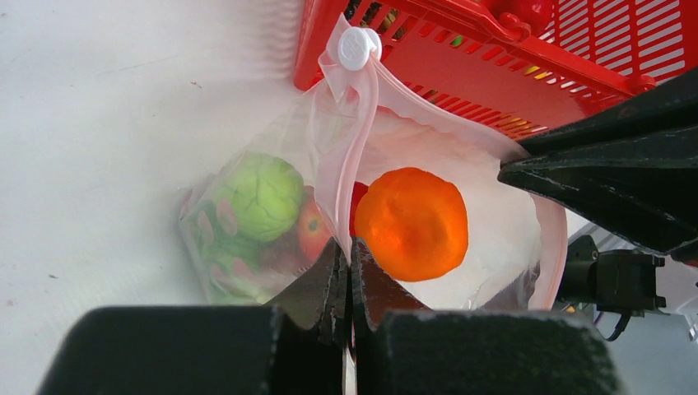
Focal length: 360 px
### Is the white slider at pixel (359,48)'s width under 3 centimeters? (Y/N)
Y.

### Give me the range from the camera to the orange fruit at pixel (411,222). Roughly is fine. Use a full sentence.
The distance from the camera to the orange fruit at pixel (411,222) is 21 centimeters.

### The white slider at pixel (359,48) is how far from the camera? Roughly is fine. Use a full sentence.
The distance from the camera to the white slider at pixel (359,48) is 14 centimeters.

